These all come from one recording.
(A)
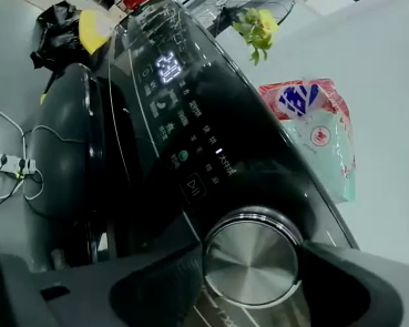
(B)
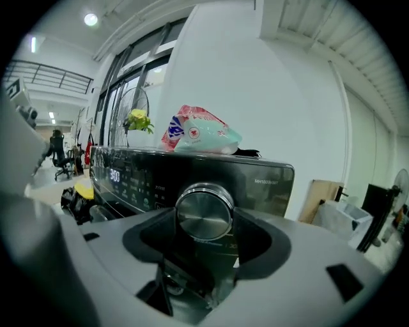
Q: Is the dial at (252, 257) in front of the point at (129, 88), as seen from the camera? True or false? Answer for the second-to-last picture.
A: True
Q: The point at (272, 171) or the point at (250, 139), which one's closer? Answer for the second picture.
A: point at (272, 171)
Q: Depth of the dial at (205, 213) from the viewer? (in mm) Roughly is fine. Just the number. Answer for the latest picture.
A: 90
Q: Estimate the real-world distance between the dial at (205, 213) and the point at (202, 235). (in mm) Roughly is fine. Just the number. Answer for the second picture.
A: 30
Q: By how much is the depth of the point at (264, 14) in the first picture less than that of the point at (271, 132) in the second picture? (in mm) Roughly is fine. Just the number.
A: 459
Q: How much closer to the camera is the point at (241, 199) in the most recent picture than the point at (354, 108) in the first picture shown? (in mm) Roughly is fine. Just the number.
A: 524
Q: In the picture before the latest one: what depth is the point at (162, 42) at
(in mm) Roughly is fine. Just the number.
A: 173
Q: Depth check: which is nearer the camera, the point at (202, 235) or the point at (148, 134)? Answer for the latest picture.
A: point at (202, 235)
